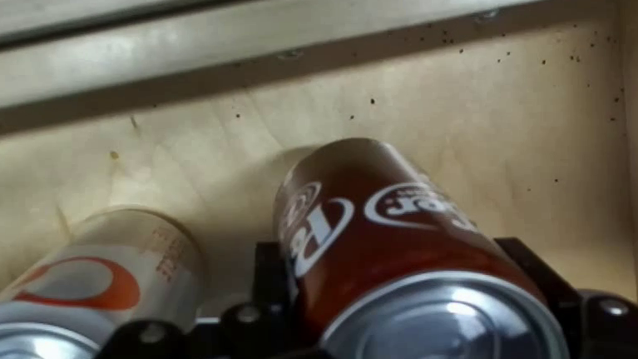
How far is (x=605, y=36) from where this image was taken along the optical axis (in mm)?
237

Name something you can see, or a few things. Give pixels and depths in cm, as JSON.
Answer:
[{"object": "Dr Pepper can", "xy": [405, 256], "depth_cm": 12.6}]

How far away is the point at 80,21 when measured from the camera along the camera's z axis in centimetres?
12.1

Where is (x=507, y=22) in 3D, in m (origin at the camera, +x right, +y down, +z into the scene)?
(0.069, -0.057, 0.234)

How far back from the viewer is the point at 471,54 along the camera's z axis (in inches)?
9.26

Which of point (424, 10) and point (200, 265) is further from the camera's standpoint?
point (200, 265)

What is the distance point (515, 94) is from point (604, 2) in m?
0.044

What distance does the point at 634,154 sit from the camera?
236mm

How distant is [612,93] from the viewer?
0.788 ft

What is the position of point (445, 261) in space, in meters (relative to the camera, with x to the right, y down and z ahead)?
(0.025, 0.017, 0.124)

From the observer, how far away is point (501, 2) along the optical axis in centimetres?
13.7

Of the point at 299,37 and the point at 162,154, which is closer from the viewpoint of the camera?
the point at 299,37

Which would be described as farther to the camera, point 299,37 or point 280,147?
point 280,147

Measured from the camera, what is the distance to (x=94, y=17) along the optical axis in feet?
0.394

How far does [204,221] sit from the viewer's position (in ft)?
0.777

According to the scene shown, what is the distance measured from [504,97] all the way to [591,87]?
32 mm

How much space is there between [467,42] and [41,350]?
0.590 ft

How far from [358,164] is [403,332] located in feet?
0.206
